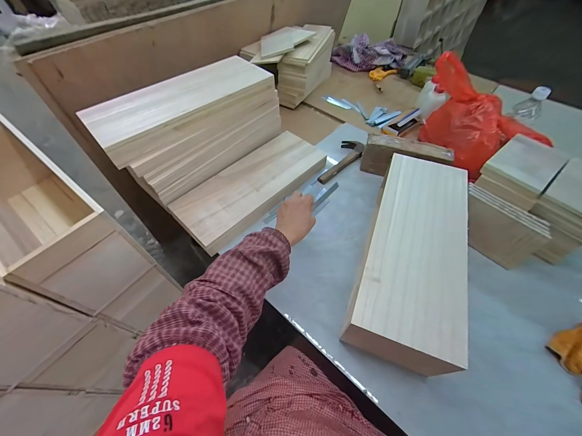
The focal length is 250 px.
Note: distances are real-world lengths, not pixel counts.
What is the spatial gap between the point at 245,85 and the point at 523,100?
70.7 centimetres

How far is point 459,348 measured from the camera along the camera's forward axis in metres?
0.344

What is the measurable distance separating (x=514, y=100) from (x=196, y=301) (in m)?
0.931

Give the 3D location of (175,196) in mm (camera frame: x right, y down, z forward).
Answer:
(-271, -51, 594)

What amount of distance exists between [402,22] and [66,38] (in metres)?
1.452

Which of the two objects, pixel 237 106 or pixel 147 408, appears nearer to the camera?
pixel 147 408

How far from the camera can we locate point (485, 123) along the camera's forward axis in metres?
0.607

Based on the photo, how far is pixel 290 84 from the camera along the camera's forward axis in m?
0.834

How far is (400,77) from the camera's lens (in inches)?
39.08

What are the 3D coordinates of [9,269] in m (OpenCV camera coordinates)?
(-0.323, 0.059, 0.291)

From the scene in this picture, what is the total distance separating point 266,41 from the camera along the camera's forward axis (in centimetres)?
84.5

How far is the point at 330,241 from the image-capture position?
1.908ft

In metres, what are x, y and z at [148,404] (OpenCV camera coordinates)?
(-0.107, 0.140, 0.190)

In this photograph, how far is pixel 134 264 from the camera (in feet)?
1.409

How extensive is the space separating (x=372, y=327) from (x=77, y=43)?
0.827 meters

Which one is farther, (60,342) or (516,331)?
(516,331)

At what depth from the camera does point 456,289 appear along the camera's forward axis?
392mm

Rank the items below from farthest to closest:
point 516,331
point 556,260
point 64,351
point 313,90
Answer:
point 313,90 > point 556,260 > point 516,331 > point 64,351

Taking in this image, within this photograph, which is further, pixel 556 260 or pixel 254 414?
pixel 556 260

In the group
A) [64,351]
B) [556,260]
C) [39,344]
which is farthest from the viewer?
[556,260]

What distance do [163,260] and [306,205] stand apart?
1.132m

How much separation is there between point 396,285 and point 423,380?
0.604 ft

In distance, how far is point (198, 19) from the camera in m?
0.696
